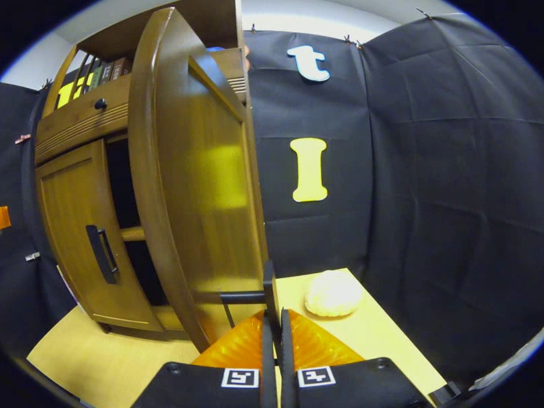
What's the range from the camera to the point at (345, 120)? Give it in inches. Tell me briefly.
The z-distance from the camera to the point at (345, 120) is 39.3 in.
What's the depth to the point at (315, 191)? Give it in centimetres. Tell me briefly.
From the viewpoint of this photo, the point at (315, 191) is 103.1 cm away.
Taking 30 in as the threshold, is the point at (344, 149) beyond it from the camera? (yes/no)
yes
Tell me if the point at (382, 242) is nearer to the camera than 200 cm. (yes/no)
yes
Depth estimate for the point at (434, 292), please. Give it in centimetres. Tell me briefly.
Seen from the camera, the point at (434, 292) lies at a depth of 68.3 cm.
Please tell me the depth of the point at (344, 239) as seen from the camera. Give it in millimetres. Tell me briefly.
Seen from the camera, the point at (344, 239) lies at a depth of 1117 mm.
